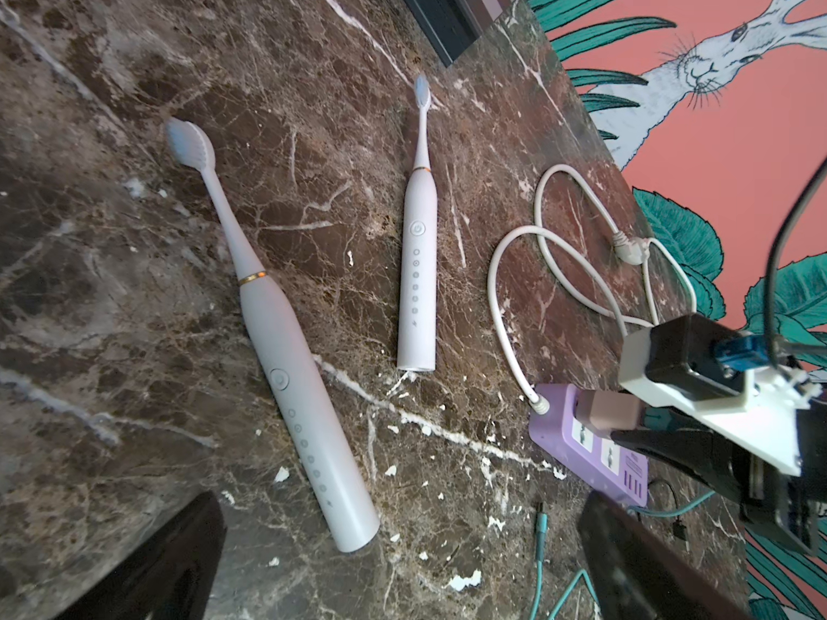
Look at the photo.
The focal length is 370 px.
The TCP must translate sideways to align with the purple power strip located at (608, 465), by 187 mm to the right.
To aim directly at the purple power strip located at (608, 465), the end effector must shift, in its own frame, down.
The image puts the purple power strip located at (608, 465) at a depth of 324 mm.
